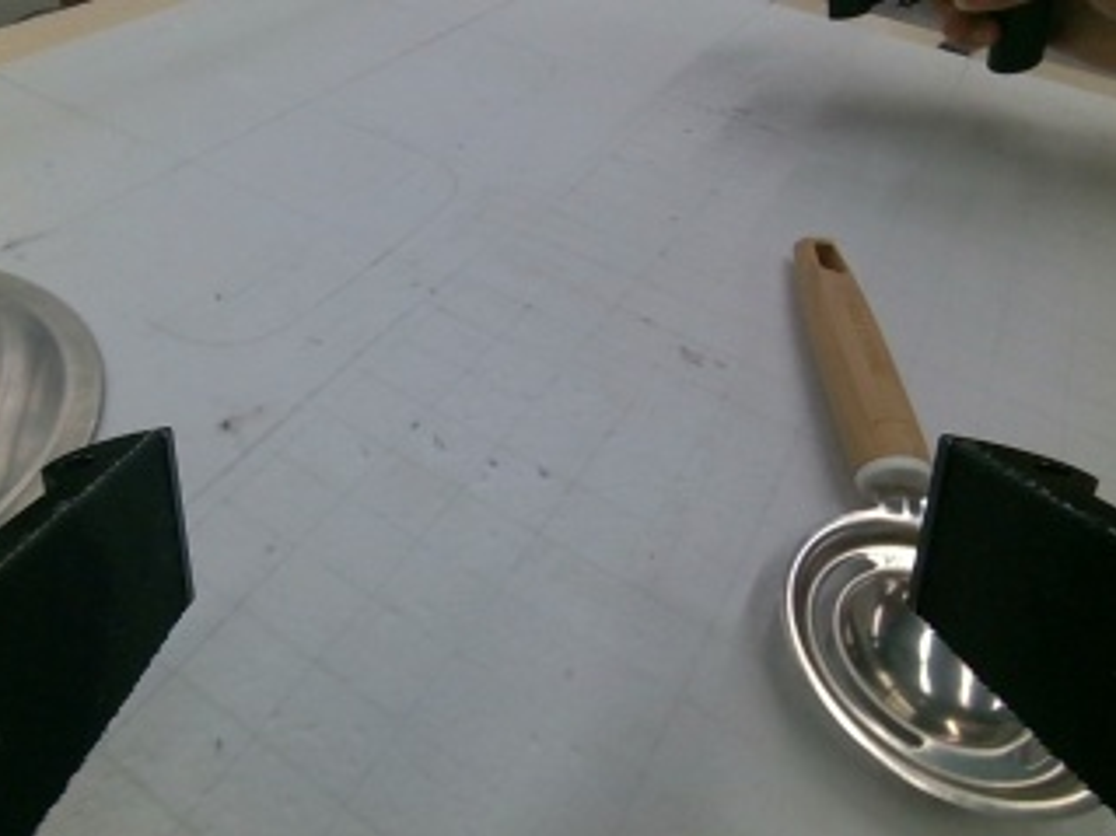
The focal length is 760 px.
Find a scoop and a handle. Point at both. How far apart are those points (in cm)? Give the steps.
Scoop: at (900, 694), depth ≈ 16.8 cm
Handle: at (872, 411), depth ≈ 21.2 cm
Gap across the image ≈ 6.6 cm
Depth gap = 21.2 - 16.8 = 4.4 cm
Distance = sqrt(gap across the image^2 + depth gap^2) = sqrt(6.6^2 + 4.4^2) = 7.9 cm
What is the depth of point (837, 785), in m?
0.16
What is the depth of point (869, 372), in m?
0.22
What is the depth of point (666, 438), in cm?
22.3
